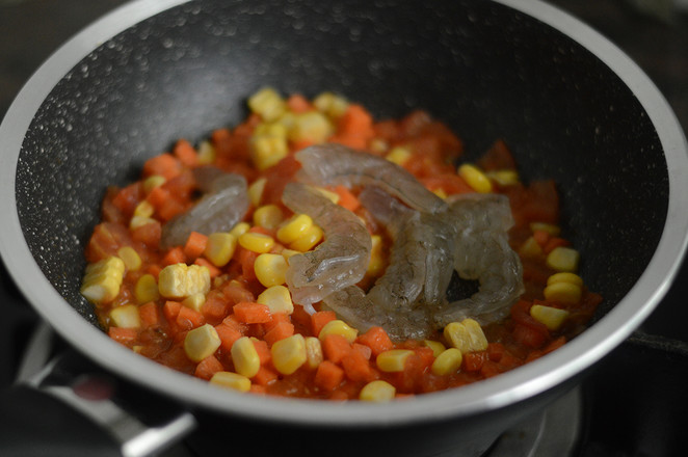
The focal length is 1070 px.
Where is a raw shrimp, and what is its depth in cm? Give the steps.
Location: (402, 272)
Edge pixels: (387, 331), (418, 211)
Size in the image = √((418 - 387)² + (331 - 211)²) = 124 px
Actual size ≈ 3.6 cm
Depth = focal length · actual size / size in the image = 1070 · 3.6 / 124 = 31.1 cm
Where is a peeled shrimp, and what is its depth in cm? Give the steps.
Location: (364, 175)
Edge pixels: (296, 154), (443, 200)
Size in the image = √((443 - 296)² + (200 - 154)²) = 154 px
Actual size ≈ 4.9 cm
Depth = focal length · actual size / size in the image = 1070 · 4.9 / 154 = 34.0 cm
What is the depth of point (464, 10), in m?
0.358
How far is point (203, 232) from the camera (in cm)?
33.6
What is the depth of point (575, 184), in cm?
34.1
